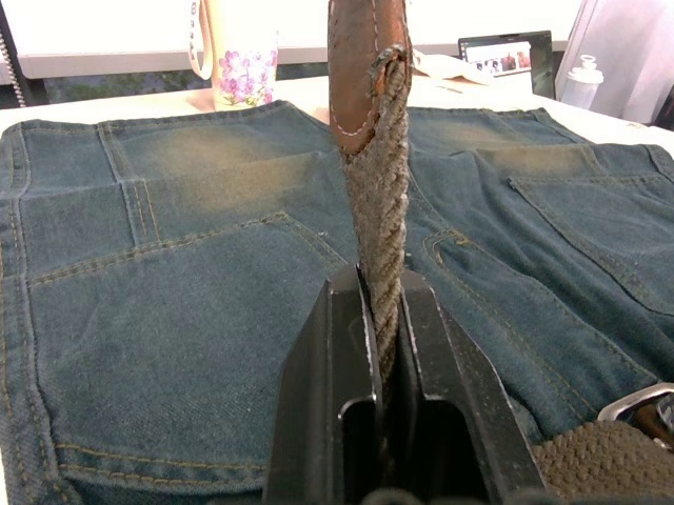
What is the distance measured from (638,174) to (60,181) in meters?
0.462

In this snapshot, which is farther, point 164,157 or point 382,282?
point 164,157

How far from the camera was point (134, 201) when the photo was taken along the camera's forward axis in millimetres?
259

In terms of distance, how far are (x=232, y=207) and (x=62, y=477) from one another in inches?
6.77

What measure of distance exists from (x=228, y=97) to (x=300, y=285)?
0.287m

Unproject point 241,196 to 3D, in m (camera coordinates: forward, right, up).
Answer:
(0.279, -0.064, 0.038)

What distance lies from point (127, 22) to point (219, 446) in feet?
2.019

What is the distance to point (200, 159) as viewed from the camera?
32.8 cm

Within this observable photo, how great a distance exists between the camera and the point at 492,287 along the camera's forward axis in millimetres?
214

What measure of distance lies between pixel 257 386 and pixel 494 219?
196mm

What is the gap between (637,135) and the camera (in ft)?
1.724

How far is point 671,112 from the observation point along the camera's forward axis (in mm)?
862

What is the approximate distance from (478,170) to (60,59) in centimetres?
54.7

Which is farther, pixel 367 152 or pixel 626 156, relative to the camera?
pixel 626 156

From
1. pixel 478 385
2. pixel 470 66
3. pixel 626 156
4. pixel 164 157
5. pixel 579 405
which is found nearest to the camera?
pixel 478 385

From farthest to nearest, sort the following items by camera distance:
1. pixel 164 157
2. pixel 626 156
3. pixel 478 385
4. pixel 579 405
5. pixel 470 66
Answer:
pixel 470 66, pixel 626 156, pixel 164 157, pixel 579 405, pixel 478 385

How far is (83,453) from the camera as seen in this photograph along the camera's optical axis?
0.430 ft

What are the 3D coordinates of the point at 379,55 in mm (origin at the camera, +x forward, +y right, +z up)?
(74, 8, 35)

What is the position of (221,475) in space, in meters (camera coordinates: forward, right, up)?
(0.130, -0.036, -0.071)

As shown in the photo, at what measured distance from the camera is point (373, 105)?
0.074 m

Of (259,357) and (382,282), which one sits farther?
(259,357)

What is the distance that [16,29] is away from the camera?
495mm

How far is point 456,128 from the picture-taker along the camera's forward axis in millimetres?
443
